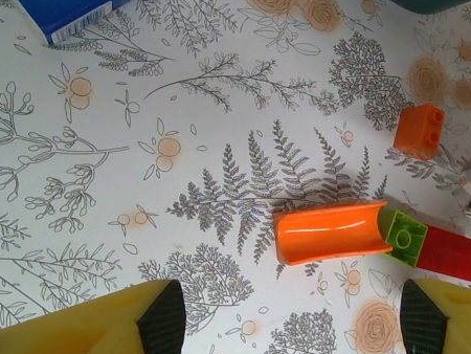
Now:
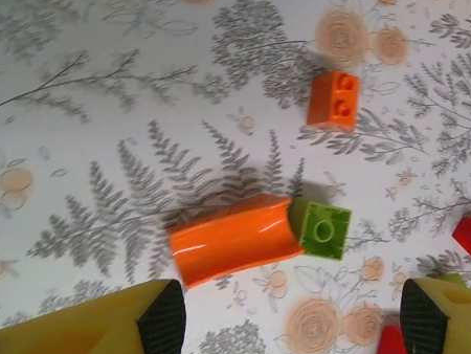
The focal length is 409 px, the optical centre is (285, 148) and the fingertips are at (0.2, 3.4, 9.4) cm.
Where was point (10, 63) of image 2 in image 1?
[182, 53]
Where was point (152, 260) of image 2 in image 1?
[258, 237]
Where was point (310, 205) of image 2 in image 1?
[397, 213]
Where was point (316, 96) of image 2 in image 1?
[403, 125]
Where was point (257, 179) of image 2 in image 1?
[349, 186]
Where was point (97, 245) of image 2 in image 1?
[219, 215]
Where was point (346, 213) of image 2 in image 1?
[423, 227]
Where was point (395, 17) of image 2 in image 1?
[470, 71]
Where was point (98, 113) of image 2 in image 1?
[238, 105]
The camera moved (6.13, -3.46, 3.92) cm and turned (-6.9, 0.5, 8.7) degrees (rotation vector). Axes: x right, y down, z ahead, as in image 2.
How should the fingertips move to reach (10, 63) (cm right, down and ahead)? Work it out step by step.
In image 1: (182, 53)
Lens distortion: small
Without the rotation = (182, 53) rotated by (6.9, -0.5, -8.7) degrees = (157, 17)
Shift in x = 157 − 10 = 147 px
Pixels from centre = 157 − 285 = -128 px
Depth = (focal length × move right − pixels from centre × move ahead) / shift = (409 × 6.13 − (-128) × 3.92) / 147 = (2507.17 − (-501.76)) / 147 = 3008.93 / 147 = 20.5 cm
Right of the camera = (x − centre x) × depth / focal length = (10 − 285) × 20.5 / 409 = -13.8 cm
Down from the camera = (y − centre y) × depth / focal length = (63 − 148) × 20.5 / 409 = -4.3 cm
Offset = (right, down, depth) − fingertips = (-13.8, -4.3, 20.5) − (0.2, 3.4, 9.4) = (-14.0, -7.7, 11.1) cm
Between the fingers? no
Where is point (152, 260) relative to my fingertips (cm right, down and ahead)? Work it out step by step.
In image 1: (258, 237)
Lens distortion: small
Without the rotation = (258, 237) rotated by (6.9, -0.5, -8.7) degrees = (265, 190)
Shift in x = 265 − 152 = 113 px
Pixels from centre = 265 − 285 = -20 px
Depth = (focal length × move right − pixels from centre × move ahead) / shift = (409 × 6.13 − (-20) × 3.92) / 113 = (2507.17 − (-78.4)) / 113 = 2585.57 / 113 = 22.9 cm
Right of the camera = (x − centre x) × depth / focal length = (152 − 285) × 22.9 / 409 = -7.4 cm
Down from the camera = (y − centre y) × depth / focal length = (260 − 148) × 22.9 / 409 = 6.3 cm
Offset = (right, down, depth) − fingertips = (-7.4, 6.3, 22.9) − (0.2, 3.4, 9.4) = (-7.6, 2.9, 13.5) cm
Between the fingers? no
